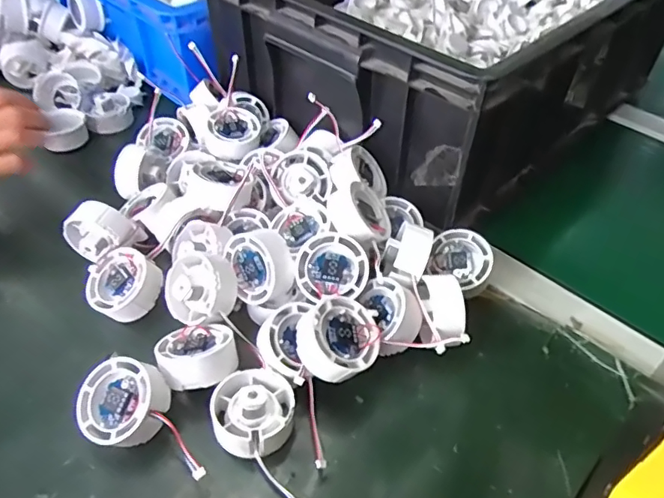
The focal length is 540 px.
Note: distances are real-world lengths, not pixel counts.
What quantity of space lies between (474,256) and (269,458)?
0.225 metres

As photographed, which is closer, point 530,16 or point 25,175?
point 25,175

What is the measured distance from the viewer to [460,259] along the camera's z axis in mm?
446

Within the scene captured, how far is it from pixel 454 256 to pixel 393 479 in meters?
0.187

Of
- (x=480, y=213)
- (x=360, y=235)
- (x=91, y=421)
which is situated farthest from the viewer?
(x=480, y=213)

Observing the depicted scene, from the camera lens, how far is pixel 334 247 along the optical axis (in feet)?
1.315

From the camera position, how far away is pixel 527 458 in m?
0.354

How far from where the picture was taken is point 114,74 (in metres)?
0.679

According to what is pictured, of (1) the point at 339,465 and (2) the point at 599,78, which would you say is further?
(2) the point at 599,78

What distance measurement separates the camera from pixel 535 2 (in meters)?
0.699

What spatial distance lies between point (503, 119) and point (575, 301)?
164mm

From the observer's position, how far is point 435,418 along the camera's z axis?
375mm

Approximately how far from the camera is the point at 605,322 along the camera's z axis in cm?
43.0

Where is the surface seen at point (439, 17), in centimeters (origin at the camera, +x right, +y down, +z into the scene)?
(12.7, -27.4, 63.5)

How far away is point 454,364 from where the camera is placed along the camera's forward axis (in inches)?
16.02

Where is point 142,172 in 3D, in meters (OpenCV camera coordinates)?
(-0.183, -0.073, 0.518)

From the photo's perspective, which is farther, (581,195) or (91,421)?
(581,195)

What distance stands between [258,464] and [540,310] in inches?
10.06

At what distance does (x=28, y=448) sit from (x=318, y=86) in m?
0.390

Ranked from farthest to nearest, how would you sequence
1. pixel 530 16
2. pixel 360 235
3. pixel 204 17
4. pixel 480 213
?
1. pixel 530 16
2. pixel 204 17
3. pixel 480 213
4. pixel 360 235

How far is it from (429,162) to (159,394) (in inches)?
11.06

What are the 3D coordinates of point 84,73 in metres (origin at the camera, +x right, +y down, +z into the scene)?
(-0.300, -0.213, 0.650)

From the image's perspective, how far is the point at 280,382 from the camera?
37.1 cm
